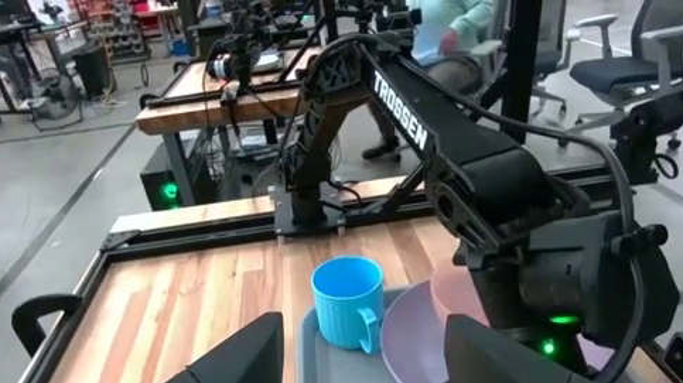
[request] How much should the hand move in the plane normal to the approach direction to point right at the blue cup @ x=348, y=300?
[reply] Right 1.0 cm and down 16.5 cm.
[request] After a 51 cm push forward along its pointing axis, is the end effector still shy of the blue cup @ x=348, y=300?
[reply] Nope.
